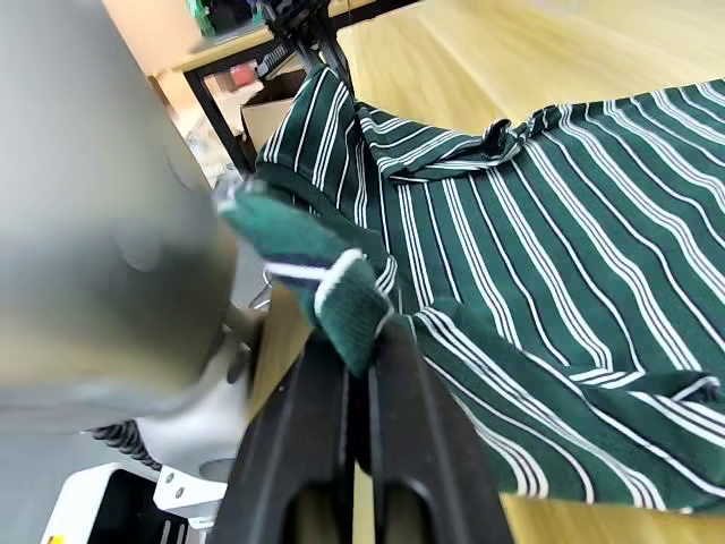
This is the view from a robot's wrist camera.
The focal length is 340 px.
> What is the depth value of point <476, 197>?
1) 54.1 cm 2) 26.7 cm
2
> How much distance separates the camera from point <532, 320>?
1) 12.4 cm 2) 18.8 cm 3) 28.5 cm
2
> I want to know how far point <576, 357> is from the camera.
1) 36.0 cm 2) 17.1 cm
2
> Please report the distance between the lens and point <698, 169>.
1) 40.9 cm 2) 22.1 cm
2
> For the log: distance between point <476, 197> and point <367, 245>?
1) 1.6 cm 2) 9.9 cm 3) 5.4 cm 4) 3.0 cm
2
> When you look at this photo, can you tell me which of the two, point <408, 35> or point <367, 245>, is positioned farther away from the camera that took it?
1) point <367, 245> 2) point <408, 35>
2
